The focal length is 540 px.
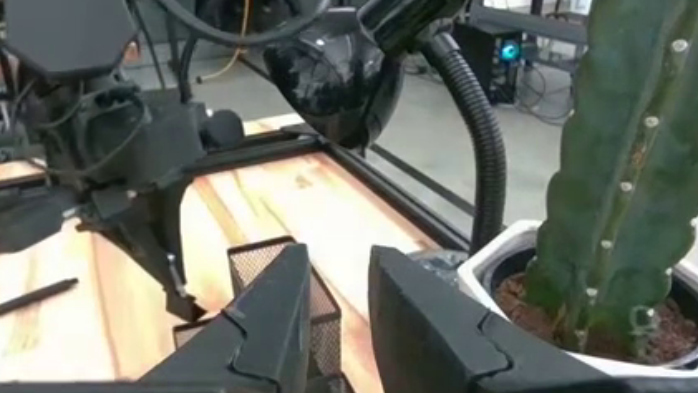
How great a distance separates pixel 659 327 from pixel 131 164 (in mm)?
306

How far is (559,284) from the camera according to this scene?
0.305 meters

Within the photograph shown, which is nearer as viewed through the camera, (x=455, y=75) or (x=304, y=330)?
(x=304, y=330)

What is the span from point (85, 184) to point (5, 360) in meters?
0.214

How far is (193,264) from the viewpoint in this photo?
0.555 m

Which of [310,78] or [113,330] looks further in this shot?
[113,330]

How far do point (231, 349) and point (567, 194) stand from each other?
255mm

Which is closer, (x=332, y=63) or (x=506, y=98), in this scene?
(x=332, y=63)

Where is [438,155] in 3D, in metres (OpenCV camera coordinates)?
(0.459, -0.220, 2.872)

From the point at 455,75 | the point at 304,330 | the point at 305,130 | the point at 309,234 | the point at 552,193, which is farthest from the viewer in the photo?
the point at 305,130

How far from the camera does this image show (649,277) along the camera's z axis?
27.3 cm

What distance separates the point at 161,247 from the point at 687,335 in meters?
0.313

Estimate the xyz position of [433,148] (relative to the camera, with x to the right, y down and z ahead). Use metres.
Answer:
(0.444, -0.260, 2.940)

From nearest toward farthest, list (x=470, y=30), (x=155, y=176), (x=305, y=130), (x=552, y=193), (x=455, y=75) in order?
(x=552, y=193) → (x=155, y=176) → (x=455, y=75) → (x=305, y=130) → (x=470, y=30)

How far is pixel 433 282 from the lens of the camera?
0.294ft

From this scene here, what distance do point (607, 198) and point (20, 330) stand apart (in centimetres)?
47.2

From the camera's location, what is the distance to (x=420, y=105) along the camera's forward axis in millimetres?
3588

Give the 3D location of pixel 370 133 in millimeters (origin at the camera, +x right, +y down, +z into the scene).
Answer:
(17, -52, 448)

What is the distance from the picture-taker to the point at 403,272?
0.307 feet

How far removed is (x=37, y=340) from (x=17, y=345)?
1.6cm

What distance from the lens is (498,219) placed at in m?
0.407

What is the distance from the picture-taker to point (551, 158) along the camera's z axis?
282.8 centimetres

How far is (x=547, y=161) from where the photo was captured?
9.209 feet
